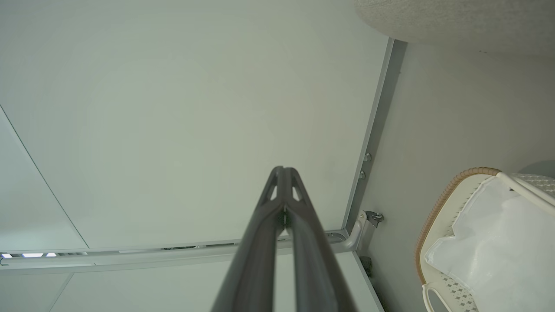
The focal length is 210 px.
What's the depth to pixel x=171, y=160?

The distance between the lens and pixel x=171, y=160 is 0.765 m.

Hey, which is nearer the camera, pixel x=499, y=26 or pixel x=481, y=65?

Out of pixel x=499, y=26 and pixel x=481, y=65, closest to the camera is pixel x=499, y=26.

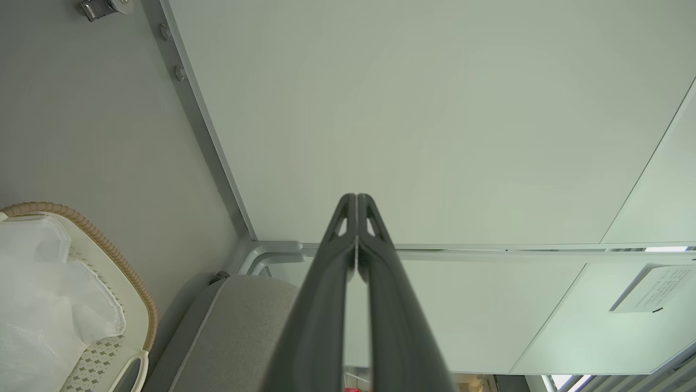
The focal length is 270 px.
What's the depth to pixel x=171, y=64?

The distance between the lens and pixel x=171, y=64 is 0.680 m.

Hey, which is nearer the camera, pixel x=573, y=346 or pixel x=118, y=20?

Out of pixel x=573, y=346 and pixel x=118, y=20, closest to the camera is pixel x=118, y=20.

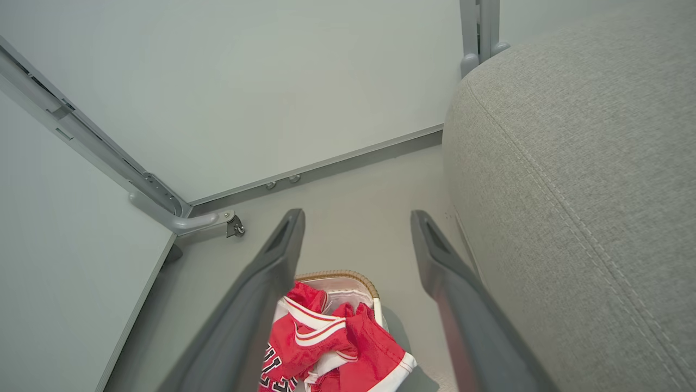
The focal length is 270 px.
What's the depth to pixel x=91, y=353?

The distance between the lens and pixel x=91, y=353 is 0.581 m.

Hey, which is nearer the camera, pixel x=609, y=150 or pixel x=535, y=124?

Out of pixel x=609, y=150 and pixel x=535, y=124, closest to the camera is pixel x=609, y=150.

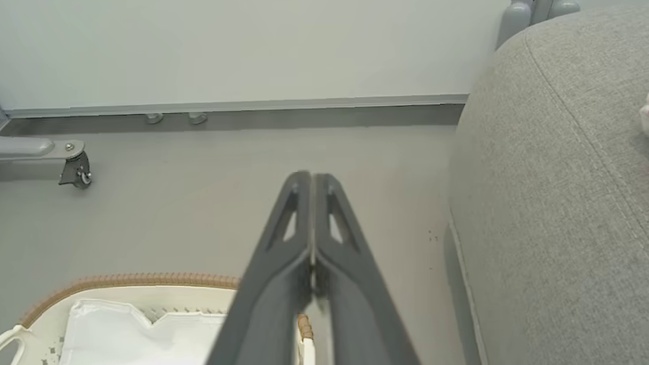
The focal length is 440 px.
What's the depth to pixel x=161, y=190?

The distance between the lens and pixel x=161, y=190 is 0.795 m.

Hey, which is nearer the camera, pixel x=204, y=330 or pixel x=484, y=24?

Out of pixel x=204, y=330 and pixel x=484, y=24, closest to the camera is pixel x=204, y=330.

